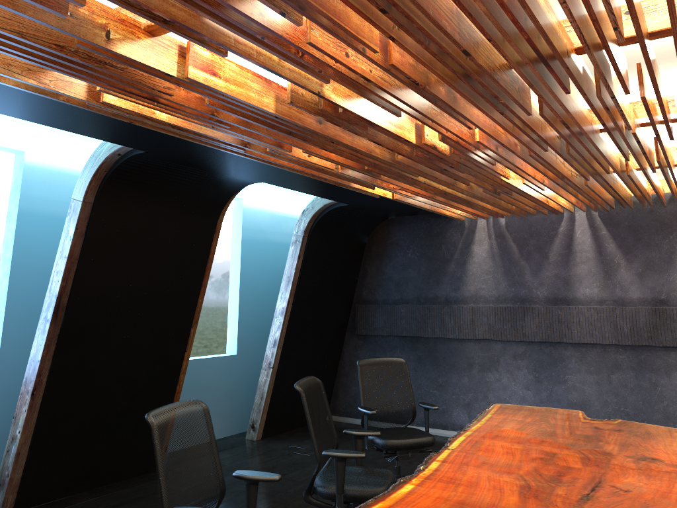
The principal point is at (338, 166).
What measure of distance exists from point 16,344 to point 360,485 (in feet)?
12.3

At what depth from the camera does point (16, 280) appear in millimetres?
5730

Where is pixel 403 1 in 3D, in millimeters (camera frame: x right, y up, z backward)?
(256, 650, -2280)

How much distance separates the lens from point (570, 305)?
739 centimetres

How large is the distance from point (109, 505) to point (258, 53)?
4602 millimetres

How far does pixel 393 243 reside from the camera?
8.93 m

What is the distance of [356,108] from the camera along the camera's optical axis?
3.55 meters

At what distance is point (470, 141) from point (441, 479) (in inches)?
86.4

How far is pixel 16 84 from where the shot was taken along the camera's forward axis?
123 inches

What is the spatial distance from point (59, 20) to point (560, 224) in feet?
22.2

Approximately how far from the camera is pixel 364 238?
9.09 m

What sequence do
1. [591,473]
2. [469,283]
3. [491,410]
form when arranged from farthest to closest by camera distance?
[469,283]
[491,410]
[591,473]

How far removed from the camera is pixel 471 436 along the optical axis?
14.2 feet

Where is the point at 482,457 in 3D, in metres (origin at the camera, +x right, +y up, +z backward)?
(0.93, -1.87, -3.74)

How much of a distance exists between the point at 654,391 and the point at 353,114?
5559mm

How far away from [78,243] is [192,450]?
102 inches

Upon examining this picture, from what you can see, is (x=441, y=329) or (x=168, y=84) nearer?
(x=168, y=84)

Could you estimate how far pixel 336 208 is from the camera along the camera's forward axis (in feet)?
25.6

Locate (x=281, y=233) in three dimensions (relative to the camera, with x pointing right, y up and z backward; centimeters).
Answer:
(-91, -108, -936)

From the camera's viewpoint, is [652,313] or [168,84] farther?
[652,313]

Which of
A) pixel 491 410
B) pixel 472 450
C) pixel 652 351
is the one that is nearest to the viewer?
pixel 472 450

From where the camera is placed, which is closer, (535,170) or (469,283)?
(535,170)

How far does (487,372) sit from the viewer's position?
779 cm
